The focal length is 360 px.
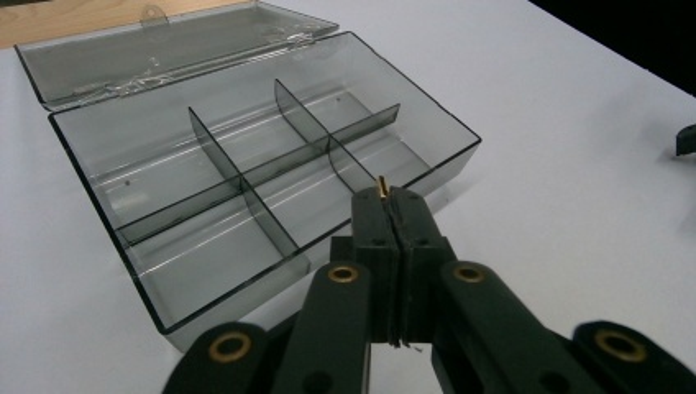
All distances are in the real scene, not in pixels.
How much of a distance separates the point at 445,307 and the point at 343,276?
0.021 m

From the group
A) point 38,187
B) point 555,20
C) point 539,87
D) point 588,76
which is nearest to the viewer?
point 38,187

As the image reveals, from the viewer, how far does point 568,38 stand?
408mm

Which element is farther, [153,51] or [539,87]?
[539,87]

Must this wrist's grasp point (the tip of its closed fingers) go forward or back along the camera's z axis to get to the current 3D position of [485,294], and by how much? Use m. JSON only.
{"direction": "back", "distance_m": 0.049}

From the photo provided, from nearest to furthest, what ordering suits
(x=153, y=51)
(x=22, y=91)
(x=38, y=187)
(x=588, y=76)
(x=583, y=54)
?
(x=38, y=187), (x=22, y=91), (x=153, y=51), (x=588, y=76), (x=583, y=54)

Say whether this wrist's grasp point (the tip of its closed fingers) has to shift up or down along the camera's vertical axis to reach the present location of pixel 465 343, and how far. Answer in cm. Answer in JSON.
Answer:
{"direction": "down", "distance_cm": 1.8}

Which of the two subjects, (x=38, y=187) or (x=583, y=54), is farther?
(x=583, y=54)

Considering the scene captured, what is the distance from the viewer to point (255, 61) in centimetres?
21.2

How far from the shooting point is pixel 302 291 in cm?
18.0

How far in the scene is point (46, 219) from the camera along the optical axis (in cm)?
17.9

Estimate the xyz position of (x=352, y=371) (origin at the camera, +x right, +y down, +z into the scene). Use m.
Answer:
(0.001, 0.024, 0.049)

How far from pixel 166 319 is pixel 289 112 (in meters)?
0.142

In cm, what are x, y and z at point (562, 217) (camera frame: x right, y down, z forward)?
(14.5, 1.4, 24.0)

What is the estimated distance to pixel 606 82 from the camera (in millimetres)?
361

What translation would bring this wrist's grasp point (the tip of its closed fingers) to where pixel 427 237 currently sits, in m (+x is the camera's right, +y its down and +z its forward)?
(0.008, 0.002, -0.032)

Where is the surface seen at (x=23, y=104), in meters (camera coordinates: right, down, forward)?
(-0.201, -0.058, 0.219)

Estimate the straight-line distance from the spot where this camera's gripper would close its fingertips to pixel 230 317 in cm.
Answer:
8.1

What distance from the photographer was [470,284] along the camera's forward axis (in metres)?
0.068

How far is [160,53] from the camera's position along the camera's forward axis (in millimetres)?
261

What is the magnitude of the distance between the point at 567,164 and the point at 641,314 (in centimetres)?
11.6

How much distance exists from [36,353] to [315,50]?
0.215 m

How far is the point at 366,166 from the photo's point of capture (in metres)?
0.234

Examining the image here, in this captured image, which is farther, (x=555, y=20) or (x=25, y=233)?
(x=555, y=20)

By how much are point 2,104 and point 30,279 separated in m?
0.127

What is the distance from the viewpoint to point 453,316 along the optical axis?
0.065m

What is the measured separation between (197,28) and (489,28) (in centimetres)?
29.8
